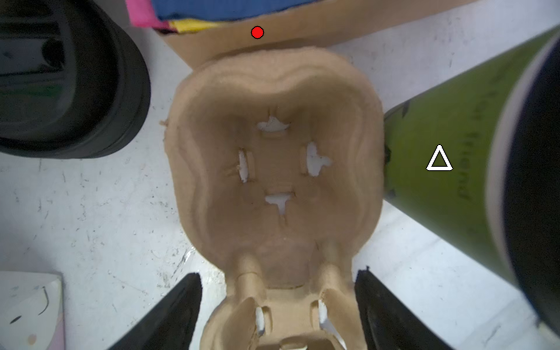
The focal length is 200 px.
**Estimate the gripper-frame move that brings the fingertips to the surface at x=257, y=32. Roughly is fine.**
10 mm to the left, 101 mm up and 46 mm forward in the hand's frame.

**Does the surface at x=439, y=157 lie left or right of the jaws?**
My answer: right.

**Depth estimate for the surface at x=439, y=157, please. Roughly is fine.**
65 mm from the camera.

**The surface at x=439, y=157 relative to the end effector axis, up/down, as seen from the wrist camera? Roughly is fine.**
Offset is 63 mm up.

